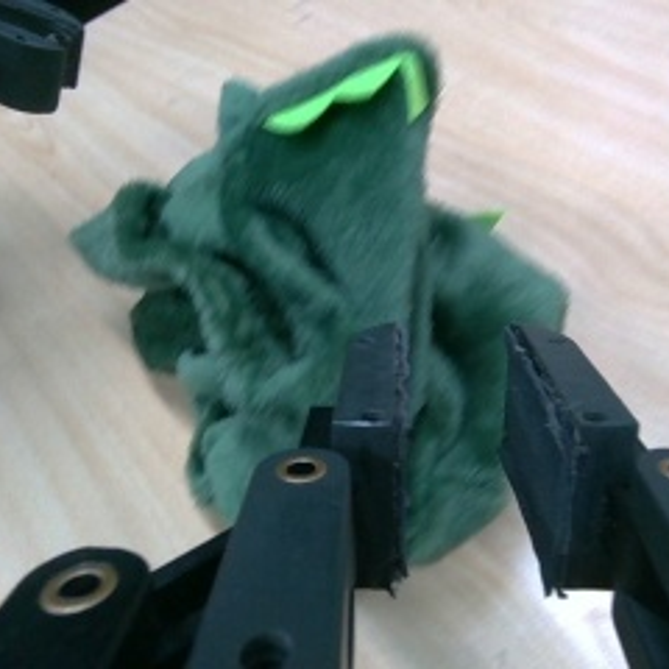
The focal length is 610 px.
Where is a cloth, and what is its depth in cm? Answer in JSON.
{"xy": [299, 280], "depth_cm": 15.5}
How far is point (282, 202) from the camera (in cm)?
15.5
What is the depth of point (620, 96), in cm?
27.7
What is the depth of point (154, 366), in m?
0.23
